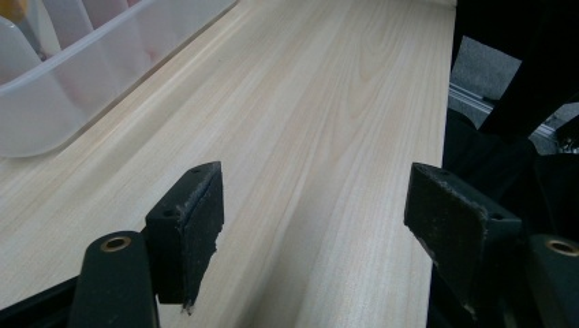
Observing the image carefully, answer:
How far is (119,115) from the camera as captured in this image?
0.169 metres

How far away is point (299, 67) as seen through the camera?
0.726 ft

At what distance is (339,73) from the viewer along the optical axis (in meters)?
0.227

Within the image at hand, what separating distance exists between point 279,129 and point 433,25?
222mm

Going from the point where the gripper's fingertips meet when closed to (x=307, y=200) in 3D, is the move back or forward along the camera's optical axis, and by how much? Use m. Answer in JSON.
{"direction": "forward", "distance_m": 0.051}

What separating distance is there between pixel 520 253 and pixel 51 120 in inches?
6.77

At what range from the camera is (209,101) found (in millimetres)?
187

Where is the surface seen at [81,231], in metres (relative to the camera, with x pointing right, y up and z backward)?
(-0.094, -0.031, -0.133)

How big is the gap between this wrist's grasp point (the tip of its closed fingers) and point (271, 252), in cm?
5.3

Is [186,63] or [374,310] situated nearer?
[374,310]

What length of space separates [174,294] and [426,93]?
232 mm

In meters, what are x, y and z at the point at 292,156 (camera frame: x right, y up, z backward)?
(0.003, 0.004, -0.178)

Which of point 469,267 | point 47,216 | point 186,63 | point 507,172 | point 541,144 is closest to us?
point 469,267

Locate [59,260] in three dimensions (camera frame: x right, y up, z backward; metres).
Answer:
(-0.098, -0.041, -0.125)

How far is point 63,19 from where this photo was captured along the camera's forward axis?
127 millimetres

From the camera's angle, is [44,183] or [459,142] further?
[459,142]

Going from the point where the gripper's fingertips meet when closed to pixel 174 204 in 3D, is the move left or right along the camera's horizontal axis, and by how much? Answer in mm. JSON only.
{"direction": "left", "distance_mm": 40}

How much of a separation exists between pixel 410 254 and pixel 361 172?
53mm

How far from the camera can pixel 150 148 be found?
0.162 meters

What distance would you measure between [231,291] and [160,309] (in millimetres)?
32

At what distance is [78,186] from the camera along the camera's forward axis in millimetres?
143

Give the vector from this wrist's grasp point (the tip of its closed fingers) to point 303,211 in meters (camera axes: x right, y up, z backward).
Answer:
(-0.002, -0.019, -0.048)

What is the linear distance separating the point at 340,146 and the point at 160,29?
0.415 feet

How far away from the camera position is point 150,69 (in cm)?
18.0

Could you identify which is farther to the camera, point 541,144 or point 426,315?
point 541,144

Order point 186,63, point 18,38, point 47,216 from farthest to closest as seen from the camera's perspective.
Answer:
1. point 186,63
2. point 47,216
3. point 18,38

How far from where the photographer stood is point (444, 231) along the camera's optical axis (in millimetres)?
70
